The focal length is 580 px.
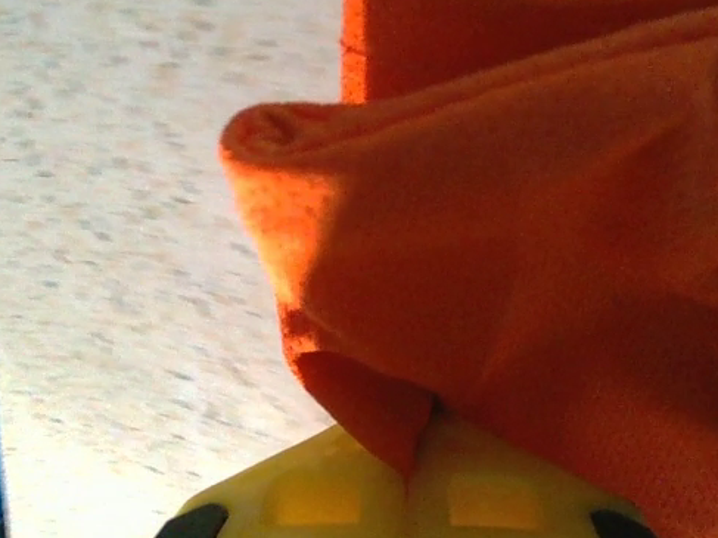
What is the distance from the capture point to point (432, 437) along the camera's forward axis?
3.21 inches

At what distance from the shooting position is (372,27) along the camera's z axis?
8.6 cm

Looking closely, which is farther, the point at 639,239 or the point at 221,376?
the point at 221,376

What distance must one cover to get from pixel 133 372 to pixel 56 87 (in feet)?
0.274

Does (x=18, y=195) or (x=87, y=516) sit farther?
(x=87, y=516)

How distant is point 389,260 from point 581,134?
3.0 centimetres

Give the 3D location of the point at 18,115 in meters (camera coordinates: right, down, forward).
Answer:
(-0.092, -0.042, 0.159)

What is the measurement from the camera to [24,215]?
17.6 centimetres

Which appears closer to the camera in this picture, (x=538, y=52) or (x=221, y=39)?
(x=538, y=52)

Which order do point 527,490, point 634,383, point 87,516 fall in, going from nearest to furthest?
point 527,490 → point 634,383 → point 87,516

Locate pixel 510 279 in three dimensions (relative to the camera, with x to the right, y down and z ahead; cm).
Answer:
(2.2, 0.2, 8.4)

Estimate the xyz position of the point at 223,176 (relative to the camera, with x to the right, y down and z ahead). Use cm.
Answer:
(-3.0, -2.1, 13.1)

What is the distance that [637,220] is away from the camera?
0.079m

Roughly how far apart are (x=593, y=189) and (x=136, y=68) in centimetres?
10.5

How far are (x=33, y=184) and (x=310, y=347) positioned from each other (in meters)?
0.124

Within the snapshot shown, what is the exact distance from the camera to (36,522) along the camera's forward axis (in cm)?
25.8

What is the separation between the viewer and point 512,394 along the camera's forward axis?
92mm

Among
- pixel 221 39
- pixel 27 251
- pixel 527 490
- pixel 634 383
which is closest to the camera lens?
pixel 527 490

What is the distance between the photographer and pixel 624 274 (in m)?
0.084

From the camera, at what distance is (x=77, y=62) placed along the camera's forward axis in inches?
5.51

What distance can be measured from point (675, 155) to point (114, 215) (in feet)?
0.442

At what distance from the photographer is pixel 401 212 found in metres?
0.075
